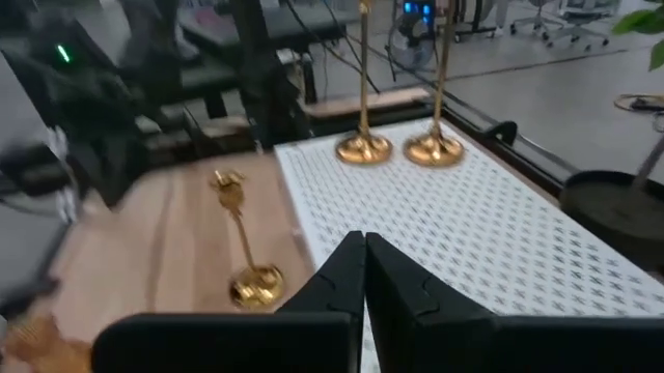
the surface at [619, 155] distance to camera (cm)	221.0
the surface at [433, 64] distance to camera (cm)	375.6
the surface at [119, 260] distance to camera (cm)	45.4
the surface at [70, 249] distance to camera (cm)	47.6
